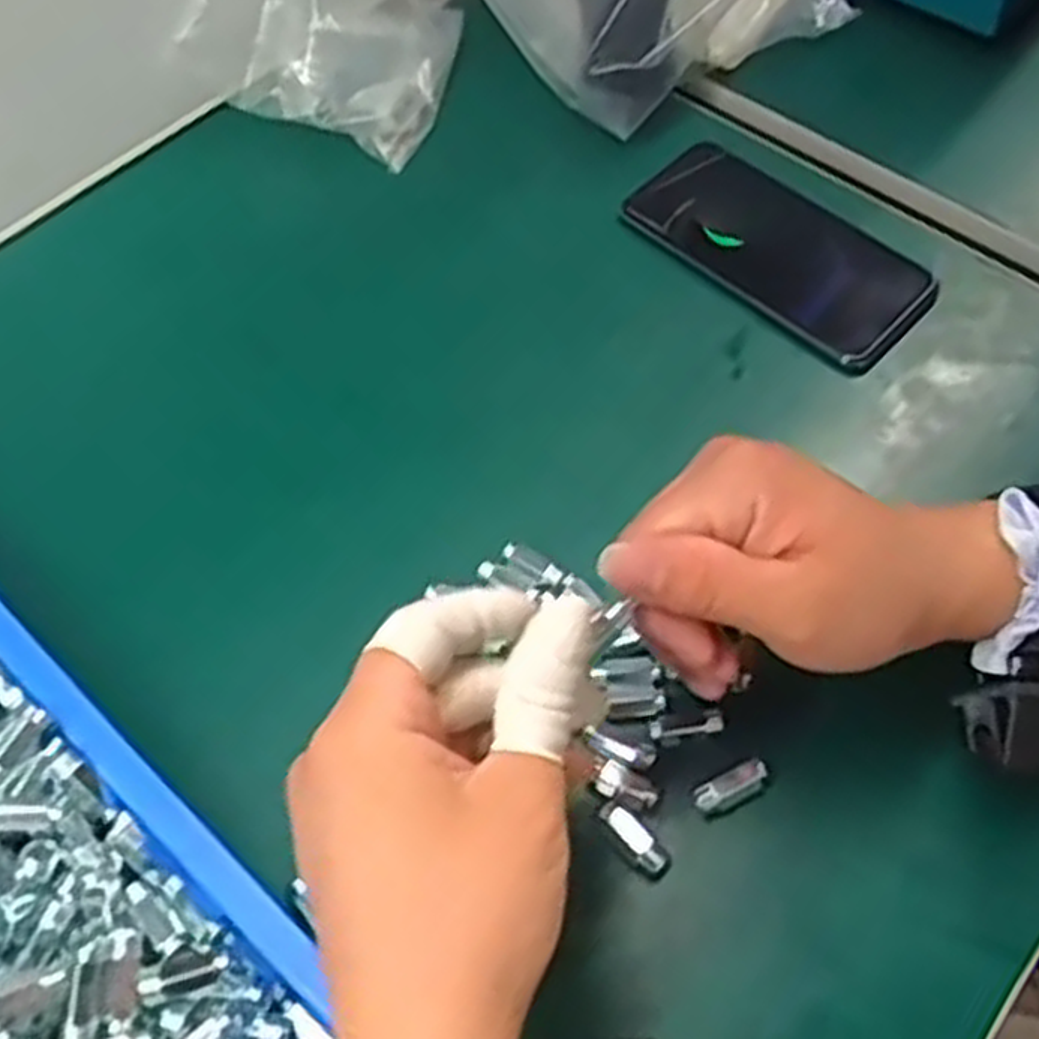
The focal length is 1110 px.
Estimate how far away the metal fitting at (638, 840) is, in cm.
39.2
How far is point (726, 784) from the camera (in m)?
0.40
